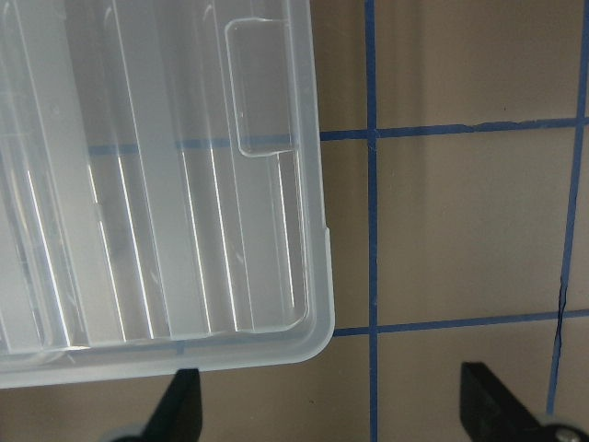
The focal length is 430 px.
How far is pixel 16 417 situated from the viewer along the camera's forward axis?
0.538 meters

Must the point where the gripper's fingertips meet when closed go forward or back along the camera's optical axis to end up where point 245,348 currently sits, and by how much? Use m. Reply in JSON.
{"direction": "forward", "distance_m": 0.174}

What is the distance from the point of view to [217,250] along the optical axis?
1.635 ft

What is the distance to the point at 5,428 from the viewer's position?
54.1 centimetres

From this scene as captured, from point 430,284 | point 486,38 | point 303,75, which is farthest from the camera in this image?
point 430,284

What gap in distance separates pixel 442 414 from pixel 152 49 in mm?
567

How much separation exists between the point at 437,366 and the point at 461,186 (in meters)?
0.234

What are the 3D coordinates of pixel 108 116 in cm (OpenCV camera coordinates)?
(-20.0, -11.1, 45.5)

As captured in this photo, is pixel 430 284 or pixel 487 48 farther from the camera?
pixel 430 284

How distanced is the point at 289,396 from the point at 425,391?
0.177 m

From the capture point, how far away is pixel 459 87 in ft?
1.526

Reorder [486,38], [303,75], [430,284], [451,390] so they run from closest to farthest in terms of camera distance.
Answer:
1. [303,75]
2. [486,38]
3. [430,284]
4. [451,390]

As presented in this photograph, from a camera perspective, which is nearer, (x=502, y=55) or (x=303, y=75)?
(x=303, y=75)

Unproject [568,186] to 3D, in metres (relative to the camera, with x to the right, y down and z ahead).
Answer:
(0.318, -0.040, 0.499)

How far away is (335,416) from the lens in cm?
56.0

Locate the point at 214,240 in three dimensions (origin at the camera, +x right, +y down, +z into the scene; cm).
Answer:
(-9.4, 2.3, 49.5)

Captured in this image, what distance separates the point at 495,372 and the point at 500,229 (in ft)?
0.634

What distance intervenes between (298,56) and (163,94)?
0.234 meters

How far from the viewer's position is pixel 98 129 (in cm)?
45.7

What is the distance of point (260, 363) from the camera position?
328mm

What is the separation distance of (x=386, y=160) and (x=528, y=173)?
0.547ft

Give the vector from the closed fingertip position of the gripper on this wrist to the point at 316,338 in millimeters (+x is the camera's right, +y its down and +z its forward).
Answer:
(3, 29, 155)

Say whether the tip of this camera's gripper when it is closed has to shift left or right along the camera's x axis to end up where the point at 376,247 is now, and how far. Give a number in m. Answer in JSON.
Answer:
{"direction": "right", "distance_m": 0.083}

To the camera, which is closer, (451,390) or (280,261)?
(280,261)

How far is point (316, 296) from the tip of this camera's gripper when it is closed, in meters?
0.142

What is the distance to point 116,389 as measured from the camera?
535mm

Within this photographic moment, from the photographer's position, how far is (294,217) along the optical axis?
481 millimetres
